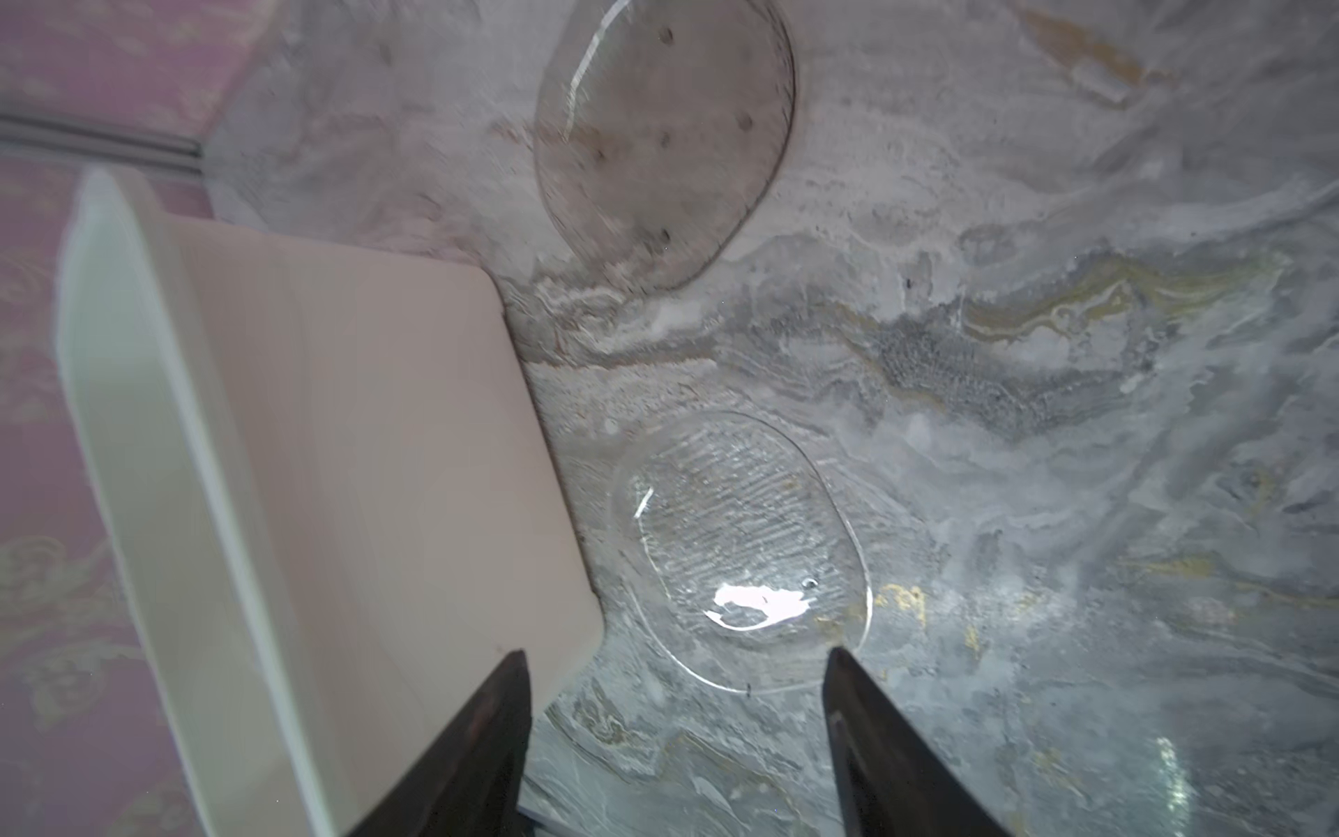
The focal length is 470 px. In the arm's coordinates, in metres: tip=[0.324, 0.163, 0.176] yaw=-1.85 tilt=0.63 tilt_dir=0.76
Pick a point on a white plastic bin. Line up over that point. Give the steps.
White plastic bin: pixel (363, 434)
Going straight down, the gripper lands at: (847, 467)
Offset right in the picture ≈ -0.193 m
Offset up in the picture ≈ 0.017 m
Picture right, in the arm's axes = (cos(yaw), sin(yaw)) = (cos(-1.85), sin(-1.85)) = (-0.276, -0.961)
Picture up, in the arm's axes = (-sin(yaw), cos(yaw)) = (0.961, -0.276)
Move = offset right × picture right + offset up × picture up = -0.193 × (-0.276, -0.961) + 0.017 × (0.961, -0.276) = (0.070, 0.181) m
Target = tip + move = (0.324, 0.163) + (0.070, 0.181) = (0.394, 0.344) m
Distance to move = √(0.070² + 0.181²) = 0.194 m
Lined up already (within 0.02 m)? 0.194 ≥ 0.02, so no
